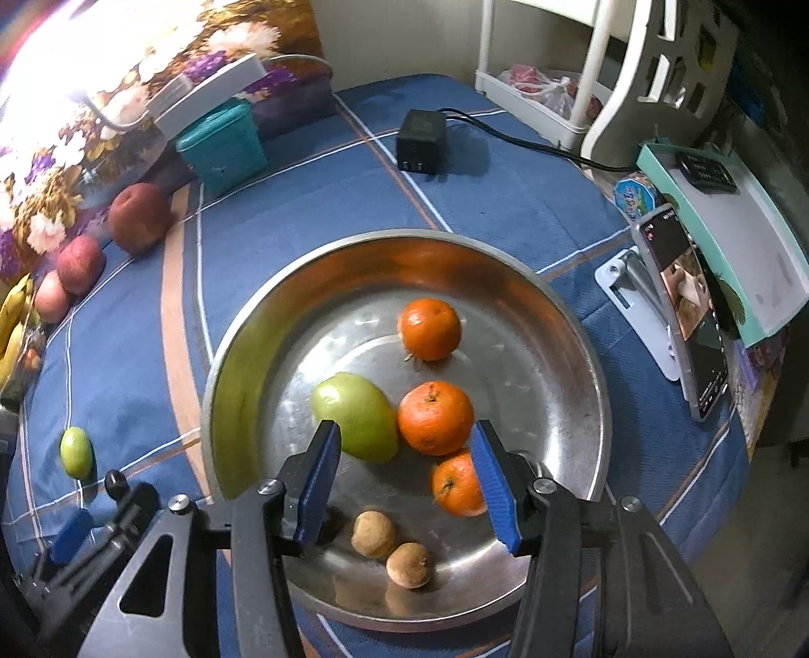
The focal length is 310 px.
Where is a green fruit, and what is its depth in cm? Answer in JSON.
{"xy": [347, 398], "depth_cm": 15.1}
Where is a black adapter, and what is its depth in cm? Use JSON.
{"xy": [422, 133], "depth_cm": 22.0}
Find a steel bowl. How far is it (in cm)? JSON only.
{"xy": [526, 366], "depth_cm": 18.7}
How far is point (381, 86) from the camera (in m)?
0.332
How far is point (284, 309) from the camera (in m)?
0.187
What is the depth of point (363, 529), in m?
0.142
